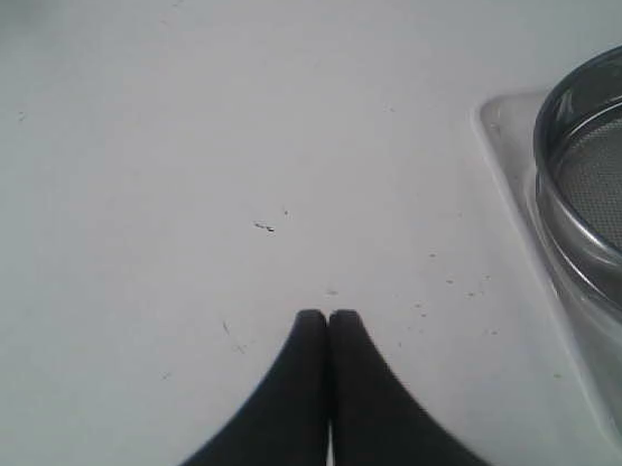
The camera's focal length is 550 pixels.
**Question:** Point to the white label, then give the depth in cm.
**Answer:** I don't see a white label.

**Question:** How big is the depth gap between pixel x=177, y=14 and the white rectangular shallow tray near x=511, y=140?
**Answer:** 20.2 centimetres.

